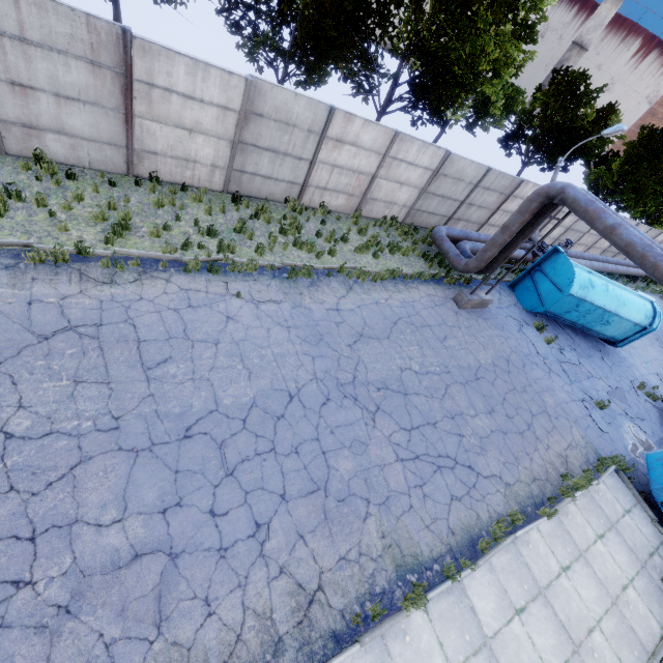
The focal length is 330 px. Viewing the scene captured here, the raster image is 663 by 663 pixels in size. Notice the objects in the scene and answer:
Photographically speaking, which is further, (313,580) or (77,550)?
(313,580)

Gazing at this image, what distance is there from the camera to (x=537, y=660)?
6.25 m

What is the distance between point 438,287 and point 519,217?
3832mm

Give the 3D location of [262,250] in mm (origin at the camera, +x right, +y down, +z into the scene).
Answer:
(-2143, -2530, 10312)

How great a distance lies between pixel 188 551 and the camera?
5.19 meters

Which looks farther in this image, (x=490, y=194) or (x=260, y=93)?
(x=490, y=194)

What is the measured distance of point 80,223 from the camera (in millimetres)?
8422

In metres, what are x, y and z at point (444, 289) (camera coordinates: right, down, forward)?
(4.83, -1.79, 14.11)

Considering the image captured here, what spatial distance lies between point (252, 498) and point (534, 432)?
902 centimetres

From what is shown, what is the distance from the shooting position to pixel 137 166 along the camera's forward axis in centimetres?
1021

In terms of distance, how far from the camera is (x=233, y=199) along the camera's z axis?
11.6 meters

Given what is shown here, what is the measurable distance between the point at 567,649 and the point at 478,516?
8.68ft

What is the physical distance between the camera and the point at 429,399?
9.52m

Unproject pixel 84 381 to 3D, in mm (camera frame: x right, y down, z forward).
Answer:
(-4556, 927, 6113)

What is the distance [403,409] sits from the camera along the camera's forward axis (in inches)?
349

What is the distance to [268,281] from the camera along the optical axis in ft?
32.5

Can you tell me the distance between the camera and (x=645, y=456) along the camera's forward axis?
1103 cm

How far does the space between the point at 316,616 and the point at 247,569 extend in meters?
1.35

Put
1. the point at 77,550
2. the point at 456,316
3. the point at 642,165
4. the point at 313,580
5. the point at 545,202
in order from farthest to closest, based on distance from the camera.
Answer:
1. the point at 642,165
2. the point at 456,316
3. the point at 545,202
4. the point at 313,580
5. the point at 77,550

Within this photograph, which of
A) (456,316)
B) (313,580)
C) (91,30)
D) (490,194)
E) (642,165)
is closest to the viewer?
(313,580)

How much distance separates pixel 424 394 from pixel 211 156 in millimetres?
9996

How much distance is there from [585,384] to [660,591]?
7.26m

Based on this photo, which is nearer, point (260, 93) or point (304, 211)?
point (260, 93)
